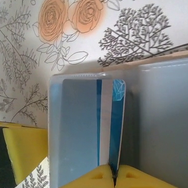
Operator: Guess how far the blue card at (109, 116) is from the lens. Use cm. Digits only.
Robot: 9.5
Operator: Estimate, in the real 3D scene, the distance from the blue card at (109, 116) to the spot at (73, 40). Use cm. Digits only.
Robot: 7.2
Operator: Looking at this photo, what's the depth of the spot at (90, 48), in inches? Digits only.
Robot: 5.2
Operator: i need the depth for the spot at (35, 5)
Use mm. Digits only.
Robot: 182
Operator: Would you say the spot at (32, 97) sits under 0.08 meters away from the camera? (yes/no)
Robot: No.
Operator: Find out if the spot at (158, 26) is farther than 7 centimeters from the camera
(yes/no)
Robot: Yes.
